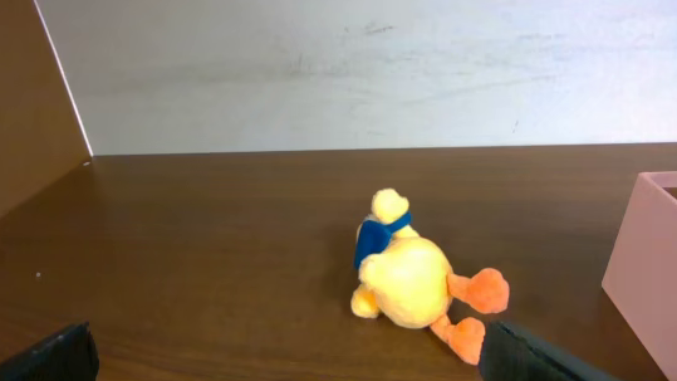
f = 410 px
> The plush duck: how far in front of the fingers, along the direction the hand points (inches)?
6.4
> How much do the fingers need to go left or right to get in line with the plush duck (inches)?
right: 3.3
